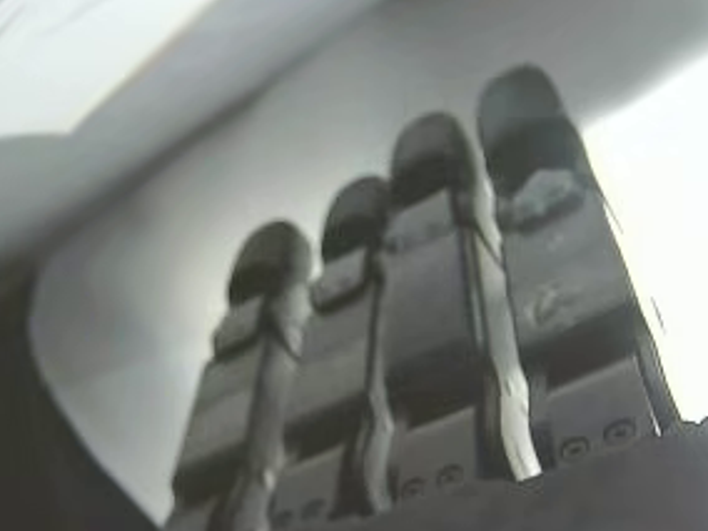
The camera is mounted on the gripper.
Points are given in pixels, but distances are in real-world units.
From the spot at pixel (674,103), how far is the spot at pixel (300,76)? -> A straight line from the spot at pixel (674,103) to the spot at pixel (300,76) would be 17.7 centimetres long.
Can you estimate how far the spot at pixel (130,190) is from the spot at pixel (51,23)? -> The Euclidean distance from the spot at pixel (51,23) to the spot at pixel (130,190) measures 27.3 centimetres.
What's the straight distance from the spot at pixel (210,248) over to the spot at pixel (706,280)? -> The distance from the spot at pixel (210,248) to the spot at pixel (706,280) is 26.0 centimetres.
